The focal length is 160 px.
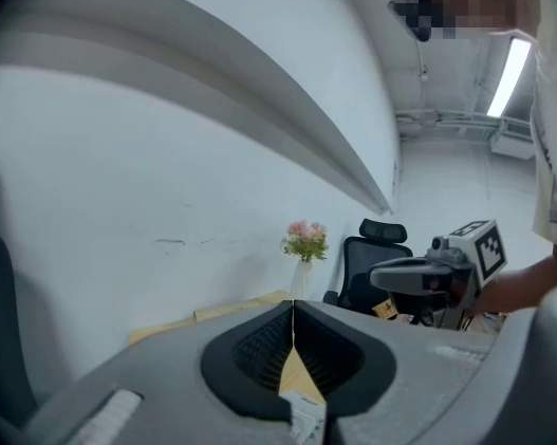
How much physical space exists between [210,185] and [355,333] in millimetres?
473

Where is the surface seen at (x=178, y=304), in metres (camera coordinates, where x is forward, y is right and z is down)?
(0.409, -0.302, 0.242)

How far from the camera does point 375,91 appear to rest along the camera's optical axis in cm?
101.5

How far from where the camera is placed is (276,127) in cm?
56.5

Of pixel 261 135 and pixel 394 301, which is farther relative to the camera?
pixel 261 135

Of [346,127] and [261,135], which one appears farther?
[346,127]

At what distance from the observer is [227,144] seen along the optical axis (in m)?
0.450

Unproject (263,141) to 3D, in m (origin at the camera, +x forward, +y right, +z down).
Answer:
(0.538, -0.057, -0.293)

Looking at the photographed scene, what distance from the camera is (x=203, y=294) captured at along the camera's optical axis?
0.465 metres

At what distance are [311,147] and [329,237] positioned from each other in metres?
0.584

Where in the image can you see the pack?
(305, 421)

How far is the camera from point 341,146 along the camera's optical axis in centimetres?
72.6

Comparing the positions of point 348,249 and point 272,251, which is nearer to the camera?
point 272,251

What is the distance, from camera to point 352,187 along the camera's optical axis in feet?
3.983

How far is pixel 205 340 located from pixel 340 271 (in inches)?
56.55

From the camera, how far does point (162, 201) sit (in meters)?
0.357

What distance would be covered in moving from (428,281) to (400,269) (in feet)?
0.125

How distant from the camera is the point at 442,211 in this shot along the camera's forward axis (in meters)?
2.108
